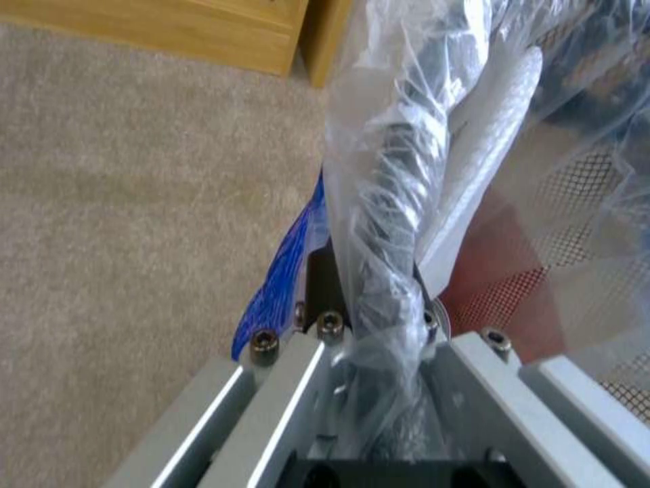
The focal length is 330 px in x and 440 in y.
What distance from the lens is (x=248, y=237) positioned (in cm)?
51.8

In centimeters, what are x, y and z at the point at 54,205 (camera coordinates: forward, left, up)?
(42.9, 35.2, 3.7)

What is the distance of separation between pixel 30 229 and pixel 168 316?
0.183 meters

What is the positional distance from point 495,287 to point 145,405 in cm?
36.8

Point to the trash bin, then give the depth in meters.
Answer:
[501, 271], 0.235 meters

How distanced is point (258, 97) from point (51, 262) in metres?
0.414

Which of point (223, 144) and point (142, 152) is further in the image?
point (223, 144)

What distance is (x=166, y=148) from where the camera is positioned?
534 millimetres

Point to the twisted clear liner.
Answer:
[386, 224]

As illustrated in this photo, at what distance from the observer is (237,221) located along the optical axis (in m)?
0.525

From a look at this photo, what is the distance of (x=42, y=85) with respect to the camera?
0.497 metres

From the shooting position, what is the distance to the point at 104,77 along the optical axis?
0.549m

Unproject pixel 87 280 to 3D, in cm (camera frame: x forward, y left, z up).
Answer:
(40.5, 29.2, -3.4)

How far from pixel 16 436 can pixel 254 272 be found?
28.4 cm

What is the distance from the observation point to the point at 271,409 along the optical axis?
0.070 m

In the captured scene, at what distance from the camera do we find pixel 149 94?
0.570 meters

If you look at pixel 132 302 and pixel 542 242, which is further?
pixel 132 302

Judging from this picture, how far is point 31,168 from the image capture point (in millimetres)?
437

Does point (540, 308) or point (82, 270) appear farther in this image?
point (82, 270)
